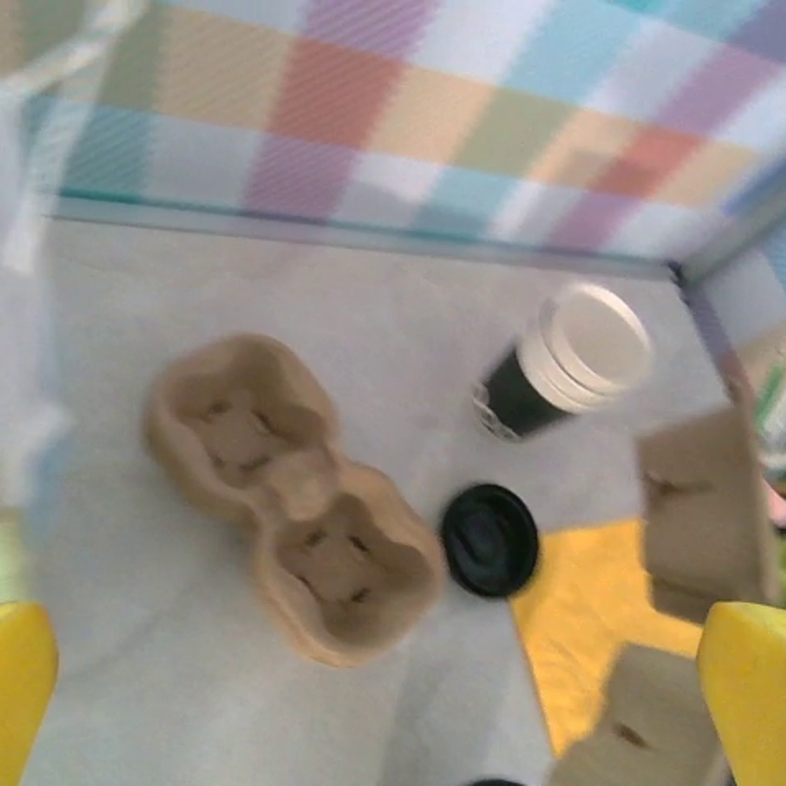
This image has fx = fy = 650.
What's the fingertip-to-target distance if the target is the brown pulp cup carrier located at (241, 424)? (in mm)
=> 357 mm
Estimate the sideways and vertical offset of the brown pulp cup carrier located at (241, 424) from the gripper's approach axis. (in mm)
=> left 89 mm, then down 138 mm
